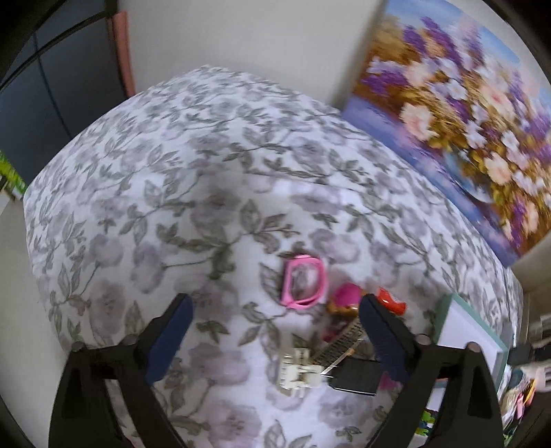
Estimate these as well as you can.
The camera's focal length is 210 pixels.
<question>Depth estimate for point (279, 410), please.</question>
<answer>17.1 cm</answer>
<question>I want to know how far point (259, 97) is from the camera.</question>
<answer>40.9 cm</answer>
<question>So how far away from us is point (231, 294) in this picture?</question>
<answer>22.3 cm</answer>
